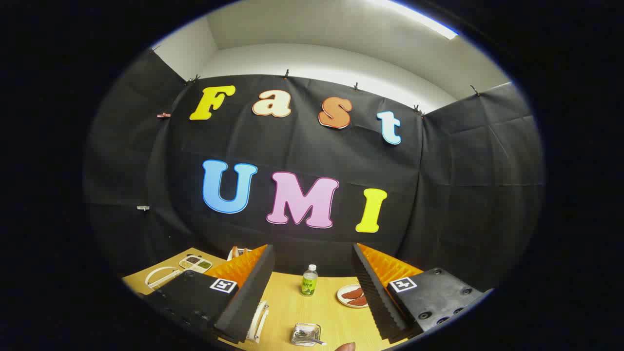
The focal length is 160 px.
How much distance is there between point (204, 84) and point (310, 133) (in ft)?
3.324

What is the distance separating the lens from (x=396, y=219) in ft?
2.995

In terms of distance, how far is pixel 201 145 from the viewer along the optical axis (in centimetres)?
78.1

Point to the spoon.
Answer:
(303, 334)

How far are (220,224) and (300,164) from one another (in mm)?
623

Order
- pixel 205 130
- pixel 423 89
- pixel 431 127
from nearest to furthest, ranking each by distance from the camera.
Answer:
pixel 205 130, pixel 431 127, pixel 423 89

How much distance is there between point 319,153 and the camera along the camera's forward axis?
2.836 ft

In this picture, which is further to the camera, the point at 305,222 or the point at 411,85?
the point at 411,85

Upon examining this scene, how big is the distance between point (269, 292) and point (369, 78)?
1.664 m

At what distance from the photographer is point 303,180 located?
850mm

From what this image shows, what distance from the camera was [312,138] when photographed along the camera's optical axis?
86.2 centimetres

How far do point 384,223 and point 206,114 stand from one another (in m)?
1.396

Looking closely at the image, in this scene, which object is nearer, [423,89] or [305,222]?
[305,222]

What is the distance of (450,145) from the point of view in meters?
0.754

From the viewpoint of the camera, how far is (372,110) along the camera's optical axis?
0.922m

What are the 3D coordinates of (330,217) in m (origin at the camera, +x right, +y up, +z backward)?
(0.080, -0.222, -0.857)

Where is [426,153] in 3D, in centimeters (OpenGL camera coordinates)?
(79.5, 23.4, -94.2)

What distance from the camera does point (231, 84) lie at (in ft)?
2.627
